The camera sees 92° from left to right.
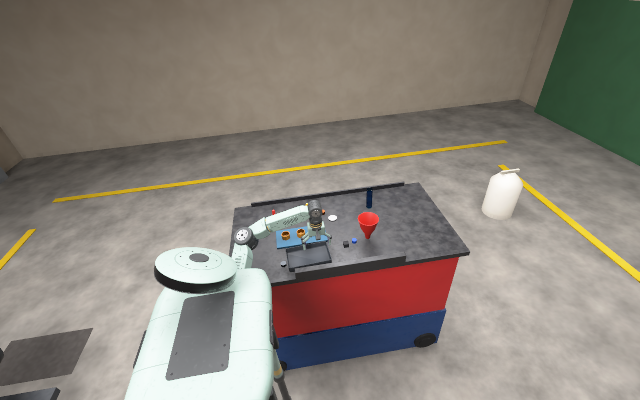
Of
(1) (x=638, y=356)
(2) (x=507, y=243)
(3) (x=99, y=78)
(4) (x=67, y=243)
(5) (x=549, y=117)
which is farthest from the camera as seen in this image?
(5) (x=549, y=117)

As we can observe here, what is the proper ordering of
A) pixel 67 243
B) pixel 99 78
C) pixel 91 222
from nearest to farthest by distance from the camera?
pixel 67 243 → pixel 91 222 → pixel 99 78

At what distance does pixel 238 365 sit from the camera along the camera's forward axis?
33.36 inches

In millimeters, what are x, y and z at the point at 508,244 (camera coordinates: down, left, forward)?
(403, -1708, 2829)

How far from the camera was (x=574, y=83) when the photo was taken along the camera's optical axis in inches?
171.59

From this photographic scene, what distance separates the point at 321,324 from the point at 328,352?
31.1cm

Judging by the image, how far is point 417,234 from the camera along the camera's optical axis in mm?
1713

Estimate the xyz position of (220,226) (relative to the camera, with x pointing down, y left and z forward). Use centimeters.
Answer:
(28.0, 105.1, 329.8)

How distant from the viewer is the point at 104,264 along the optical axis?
116.47 inches

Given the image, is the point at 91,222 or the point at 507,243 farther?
the point at 91,222

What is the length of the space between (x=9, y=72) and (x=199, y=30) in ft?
8.684

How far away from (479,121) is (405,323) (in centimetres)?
416.3

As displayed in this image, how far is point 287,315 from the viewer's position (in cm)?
172.9

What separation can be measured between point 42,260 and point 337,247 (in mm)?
3152

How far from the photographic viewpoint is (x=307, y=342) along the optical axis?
1901 millimetres

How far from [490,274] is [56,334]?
11.321 ft

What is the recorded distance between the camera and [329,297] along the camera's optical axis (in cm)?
169.0

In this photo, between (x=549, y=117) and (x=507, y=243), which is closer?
(x=507, y=243)

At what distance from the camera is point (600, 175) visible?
358.9 cm

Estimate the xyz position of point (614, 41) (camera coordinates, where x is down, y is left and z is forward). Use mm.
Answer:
(-1916, -3560, 3773)

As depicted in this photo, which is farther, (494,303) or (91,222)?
(91,222)

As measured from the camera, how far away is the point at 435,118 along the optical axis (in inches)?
203.91

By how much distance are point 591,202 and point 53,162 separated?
7087mm
